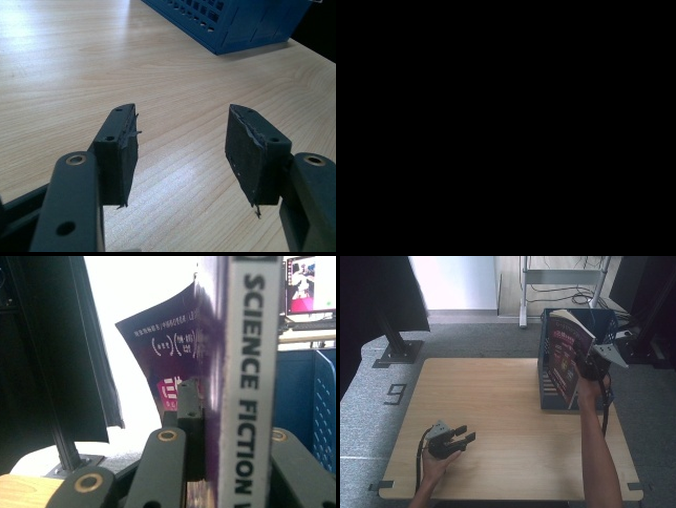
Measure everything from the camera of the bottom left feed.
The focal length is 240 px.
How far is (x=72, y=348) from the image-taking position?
1.425m

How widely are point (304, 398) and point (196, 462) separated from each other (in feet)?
0.894

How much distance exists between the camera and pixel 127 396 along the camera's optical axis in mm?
2007

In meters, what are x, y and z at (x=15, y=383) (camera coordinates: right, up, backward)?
(-0.868, -0.010, -1.425)

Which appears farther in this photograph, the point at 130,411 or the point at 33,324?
the point at 130,411

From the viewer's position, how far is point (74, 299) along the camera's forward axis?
1.334 metres

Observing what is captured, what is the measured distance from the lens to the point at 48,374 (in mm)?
1466

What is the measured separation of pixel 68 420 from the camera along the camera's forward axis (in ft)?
5.174

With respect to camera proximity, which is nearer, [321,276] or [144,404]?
[321,276]

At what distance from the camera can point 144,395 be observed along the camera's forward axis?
1.954m

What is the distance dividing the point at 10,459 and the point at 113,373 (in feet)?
2.899

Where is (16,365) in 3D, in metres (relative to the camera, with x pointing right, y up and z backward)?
(-0.859, 0.096, -1.419)

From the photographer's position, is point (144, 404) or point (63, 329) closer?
point (63, 329)

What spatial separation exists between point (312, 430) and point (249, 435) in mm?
313

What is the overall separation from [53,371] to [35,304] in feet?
1.281

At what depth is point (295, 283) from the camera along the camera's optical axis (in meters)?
1.507

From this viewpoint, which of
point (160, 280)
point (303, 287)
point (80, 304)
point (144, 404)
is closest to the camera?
point (80, 304)

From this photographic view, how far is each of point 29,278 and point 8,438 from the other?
2.957 feet

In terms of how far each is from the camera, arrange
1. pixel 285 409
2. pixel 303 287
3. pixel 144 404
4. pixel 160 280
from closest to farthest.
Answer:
1. pixel 285 409
2. pixel 303 287
3. pixel 160 280
4. pixel 144 404

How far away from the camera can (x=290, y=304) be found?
156.1 cm

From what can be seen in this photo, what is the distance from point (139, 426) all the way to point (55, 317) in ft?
3.572

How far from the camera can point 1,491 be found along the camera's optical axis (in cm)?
56.1

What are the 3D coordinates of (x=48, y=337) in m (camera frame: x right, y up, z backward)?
(-0.689, 0.255, -1.428)
